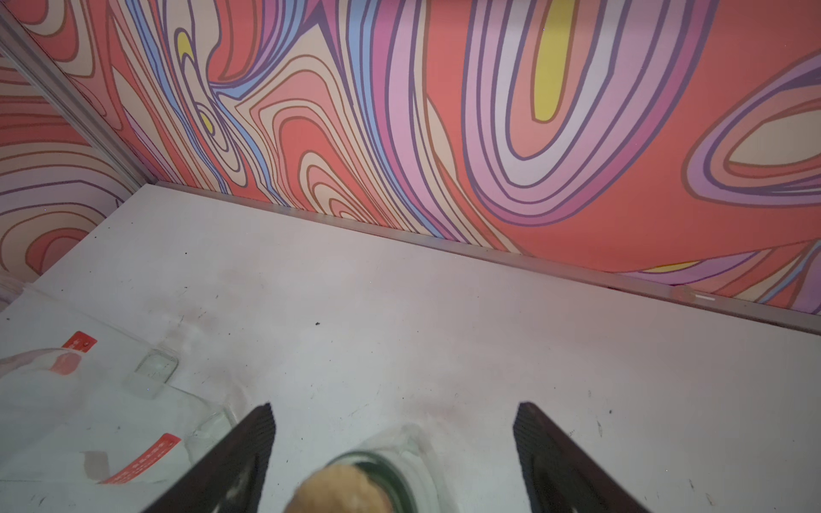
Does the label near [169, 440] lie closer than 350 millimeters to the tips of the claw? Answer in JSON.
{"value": true}
